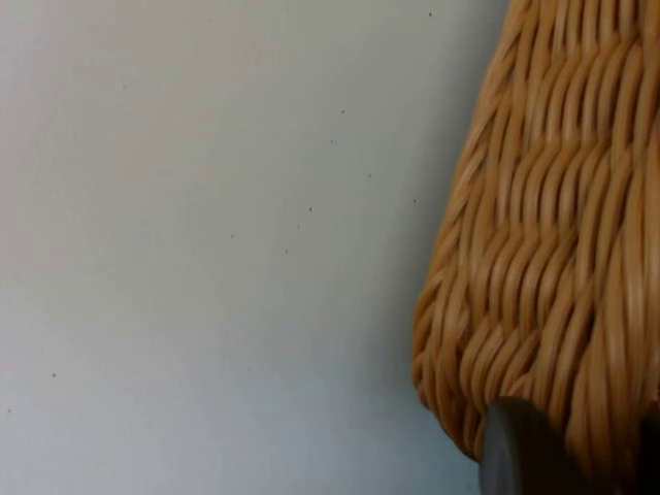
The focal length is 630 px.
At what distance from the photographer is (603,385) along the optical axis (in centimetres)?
10.6

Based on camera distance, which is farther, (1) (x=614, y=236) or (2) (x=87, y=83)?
(2) (x=87, y=83)

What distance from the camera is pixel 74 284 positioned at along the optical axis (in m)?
0.177

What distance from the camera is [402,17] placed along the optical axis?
0.823ft

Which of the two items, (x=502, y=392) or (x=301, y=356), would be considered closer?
(x=502, y=392)

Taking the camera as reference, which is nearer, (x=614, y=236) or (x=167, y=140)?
(x=614, y=236)

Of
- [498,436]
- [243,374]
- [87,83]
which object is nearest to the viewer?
[498,436]

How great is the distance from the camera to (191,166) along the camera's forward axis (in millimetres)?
198

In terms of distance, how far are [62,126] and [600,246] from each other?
0.138 metres

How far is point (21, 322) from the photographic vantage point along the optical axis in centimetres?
16.9

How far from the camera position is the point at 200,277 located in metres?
0.203

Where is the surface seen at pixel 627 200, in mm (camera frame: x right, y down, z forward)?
(53, -11, 115)

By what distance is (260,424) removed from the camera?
8.84 inches

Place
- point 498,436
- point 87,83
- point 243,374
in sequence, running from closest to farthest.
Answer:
point 498,436 → point 87,83 → point 243,374

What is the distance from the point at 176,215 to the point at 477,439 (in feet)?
0.361

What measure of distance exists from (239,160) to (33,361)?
0.087 meters

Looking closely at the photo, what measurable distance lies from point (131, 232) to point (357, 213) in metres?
0.090

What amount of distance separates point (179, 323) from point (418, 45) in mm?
147

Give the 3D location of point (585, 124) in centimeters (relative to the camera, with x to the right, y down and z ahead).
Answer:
(5.0, -2.7, 12.7)

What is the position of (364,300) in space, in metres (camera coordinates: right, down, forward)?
(0.012, 0.017, 0.250)

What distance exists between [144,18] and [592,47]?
0.400 ft

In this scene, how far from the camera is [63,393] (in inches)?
7.00

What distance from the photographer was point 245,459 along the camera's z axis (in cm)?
22.2
